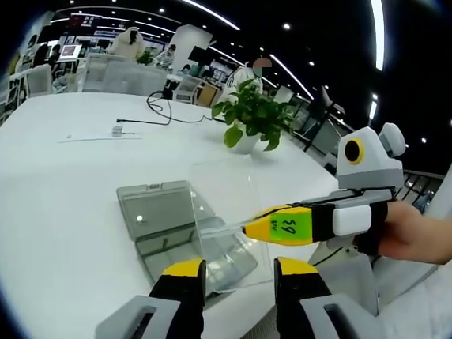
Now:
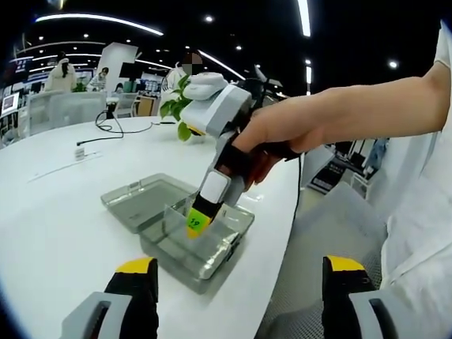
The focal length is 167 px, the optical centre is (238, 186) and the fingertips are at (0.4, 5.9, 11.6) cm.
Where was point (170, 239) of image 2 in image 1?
[167, 255]
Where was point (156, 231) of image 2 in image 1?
[153, 244]
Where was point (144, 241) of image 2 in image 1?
[136, 251]
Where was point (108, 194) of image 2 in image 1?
[125, 189]
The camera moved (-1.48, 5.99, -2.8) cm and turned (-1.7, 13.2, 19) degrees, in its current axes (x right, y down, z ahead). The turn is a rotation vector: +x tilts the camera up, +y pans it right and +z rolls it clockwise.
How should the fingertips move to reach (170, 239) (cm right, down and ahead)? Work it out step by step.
Same point in image 1: (167, 255)
Lens distortion: too large to triangulate
Depth ≈ 24.4 cm
Right of the camera ≈ -11.0 cm
Down from the camera ≈ 8.5 cm
From the fingertips = (right, down, depth) - fingertips = (-11.0, 8.5, 24.4) - (0.4, 5.9, 11.6) = (-11.4, 2.6, 12.8) cm
If I closed now, would that point be between the fingertips? no
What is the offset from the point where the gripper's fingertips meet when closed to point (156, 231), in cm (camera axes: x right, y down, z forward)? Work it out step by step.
Same point in image 1: (153, 244)
Lens distortion: too large to triangulate
Depth ≈ 22.7 cm
Right of the camera ≈ -12.5 cm
Down from the camera ≈ 6.8 cm
From the fingertips = (right, down, depth) - fingertips = (-12.5, 6.8, 22.7) - (0.4, 5.9, 11.6) = (-12.9, 0.9, 11.1) cm
If I closed now, would that point be between the fingertips? no
